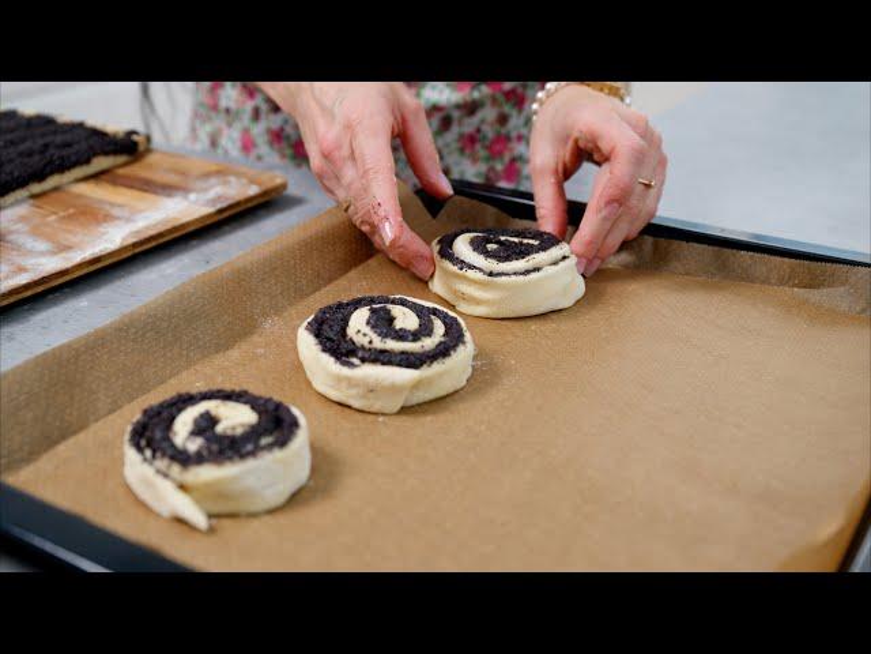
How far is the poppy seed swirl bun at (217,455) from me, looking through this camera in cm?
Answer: Around 56 cm.
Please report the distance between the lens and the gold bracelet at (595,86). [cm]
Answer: Around 80 cm.
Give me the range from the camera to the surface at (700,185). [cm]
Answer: Around 92 cm.
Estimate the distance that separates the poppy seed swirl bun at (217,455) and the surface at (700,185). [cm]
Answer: Around 49 cm.
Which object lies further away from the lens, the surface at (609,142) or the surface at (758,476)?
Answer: The surface at (609,142).
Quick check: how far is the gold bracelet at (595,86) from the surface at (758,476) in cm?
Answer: Around 31 cm.
